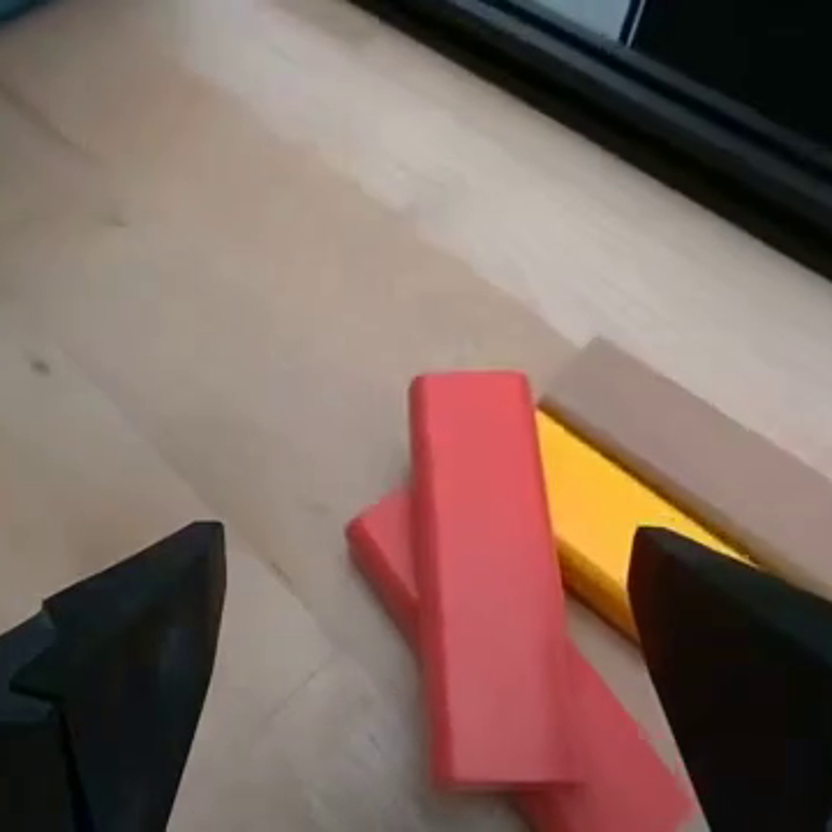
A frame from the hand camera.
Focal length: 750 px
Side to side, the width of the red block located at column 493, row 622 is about 2.4cm.
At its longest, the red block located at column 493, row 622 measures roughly 7.4cm.
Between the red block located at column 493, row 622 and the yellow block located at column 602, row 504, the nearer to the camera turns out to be the red block.
